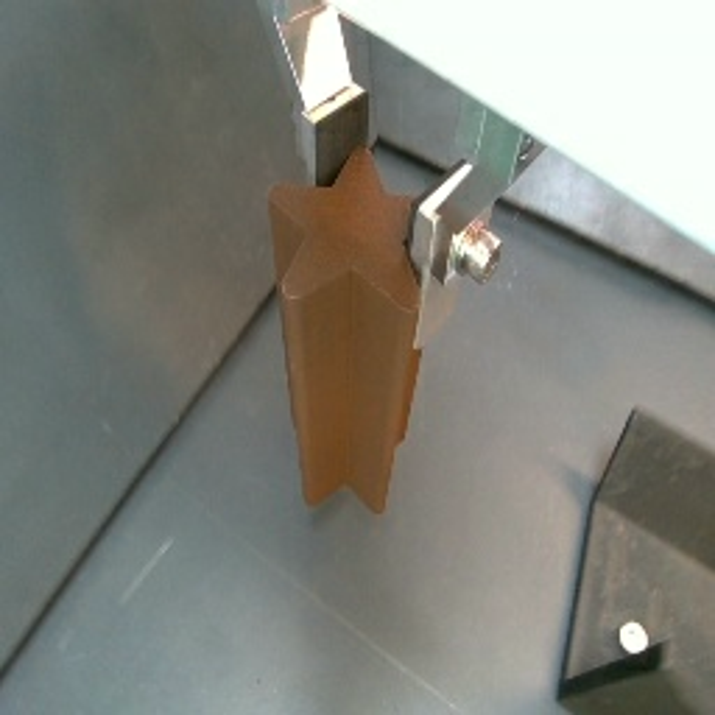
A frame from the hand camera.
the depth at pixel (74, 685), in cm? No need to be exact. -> The camera is 18cm from pixel (74, 685).
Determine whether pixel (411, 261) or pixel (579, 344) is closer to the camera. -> The nearer one is pixel (411, 261).
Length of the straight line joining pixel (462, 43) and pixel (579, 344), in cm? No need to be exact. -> It comes to 24cm.
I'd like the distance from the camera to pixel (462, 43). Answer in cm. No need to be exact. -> It's roughly 7cm from the lens.
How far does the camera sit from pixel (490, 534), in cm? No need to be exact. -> The depth is 22cm.
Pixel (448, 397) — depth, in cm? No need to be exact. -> It's roughly 25cm from the lens.
